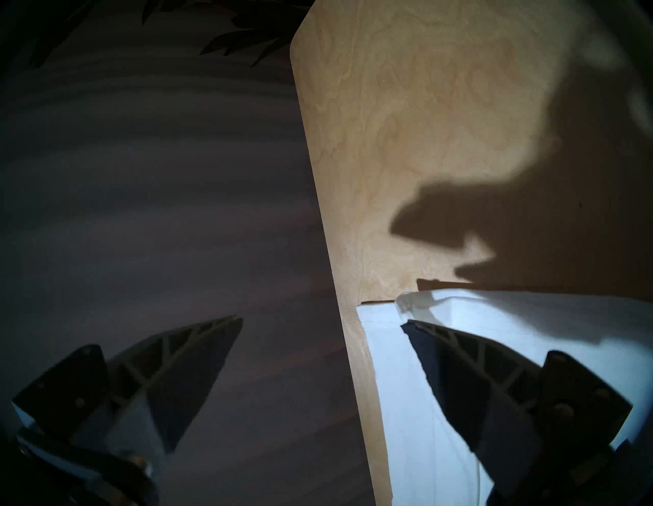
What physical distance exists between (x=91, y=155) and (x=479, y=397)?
0.866m

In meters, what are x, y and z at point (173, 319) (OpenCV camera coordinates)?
(-0.388, 0.180, 0.612)

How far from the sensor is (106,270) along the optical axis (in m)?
0.546

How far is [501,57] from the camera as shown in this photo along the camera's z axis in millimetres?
107

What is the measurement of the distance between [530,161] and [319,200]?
208 millimetres

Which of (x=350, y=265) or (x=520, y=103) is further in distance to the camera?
(x=350, y=265)

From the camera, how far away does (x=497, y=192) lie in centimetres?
12.9

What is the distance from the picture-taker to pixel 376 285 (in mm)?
226

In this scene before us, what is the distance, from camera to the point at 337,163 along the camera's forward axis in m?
0.248

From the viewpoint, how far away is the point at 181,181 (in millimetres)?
655

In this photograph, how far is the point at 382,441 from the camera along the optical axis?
0.827 feet

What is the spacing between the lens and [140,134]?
61.0cm

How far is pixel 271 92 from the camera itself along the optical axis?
0.815m

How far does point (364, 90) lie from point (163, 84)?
0.773 meters

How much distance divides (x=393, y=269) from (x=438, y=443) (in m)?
0.152

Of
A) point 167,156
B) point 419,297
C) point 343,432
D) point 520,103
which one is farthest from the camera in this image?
point 343,432

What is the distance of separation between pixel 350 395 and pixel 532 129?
942 millimetres

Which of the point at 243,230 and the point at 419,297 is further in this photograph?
the point at 243,230

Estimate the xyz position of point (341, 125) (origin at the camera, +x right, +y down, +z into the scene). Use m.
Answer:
(0.018, -0.122, 0.235)

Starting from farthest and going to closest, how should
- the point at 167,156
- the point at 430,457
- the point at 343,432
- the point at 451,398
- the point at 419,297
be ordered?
the point at 343,432 → the point at 167,156 → the point at 430,457 → the point at 419,297 → the point at 451,398

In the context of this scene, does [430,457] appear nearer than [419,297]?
No

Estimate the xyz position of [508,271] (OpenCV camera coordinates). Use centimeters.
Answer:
(10.5, 1.1, 12.9)

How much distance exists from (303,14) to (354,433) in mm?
1411
